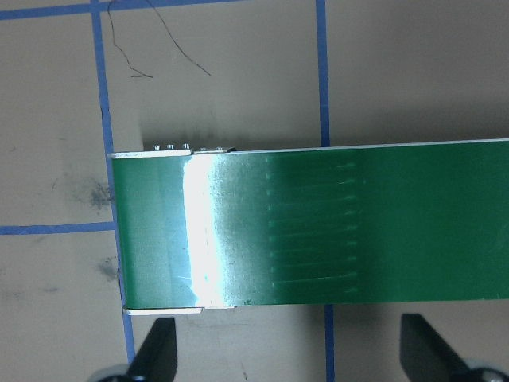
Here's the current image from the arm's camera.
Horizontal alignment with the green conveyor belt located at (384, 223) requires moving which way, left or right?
right

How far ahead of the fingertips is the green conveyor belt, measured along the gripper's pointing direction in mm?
189 millimetres

